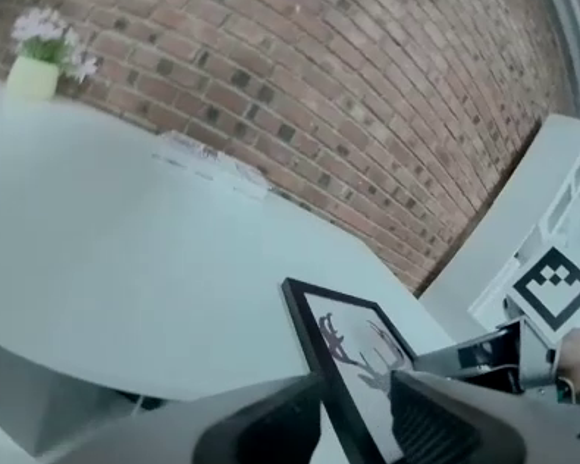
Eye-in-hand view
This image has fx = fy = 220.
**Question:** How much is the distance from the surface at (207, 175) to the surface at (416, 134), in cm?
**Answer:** about 68.4 cm

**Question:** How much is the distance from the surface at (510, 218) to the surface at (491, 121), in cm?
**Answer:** about 46.0 cm

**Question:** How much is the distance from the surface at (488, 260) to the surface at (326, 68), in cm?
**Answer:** about 99.1 cm

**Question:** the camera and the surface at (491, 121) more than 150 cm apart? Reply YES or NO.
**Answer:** NO

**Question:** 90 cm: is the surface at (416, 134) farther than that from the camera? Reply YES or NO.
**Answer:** NO

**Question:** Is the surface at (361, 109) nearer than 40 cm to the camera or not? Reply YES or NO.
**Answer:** NO

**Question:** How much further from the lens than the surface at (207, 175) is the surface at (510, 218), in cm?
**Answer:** about 23.0 cm

